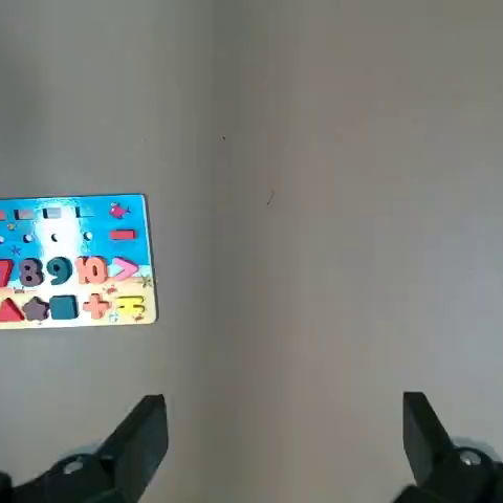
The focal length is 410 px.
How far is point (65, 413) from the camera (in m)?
0.589
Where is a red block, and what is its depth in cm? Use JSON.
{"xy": [7, 313], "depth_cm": 56.3}
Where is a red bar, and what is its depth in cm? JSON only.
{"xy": [122, 235], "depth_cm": 54.7}
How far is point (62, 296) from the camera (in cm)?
55.9
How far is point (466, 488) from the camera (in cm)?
8.5
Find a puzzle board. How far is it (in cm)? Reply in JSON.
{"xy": [61, 261], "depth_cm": 55.1}
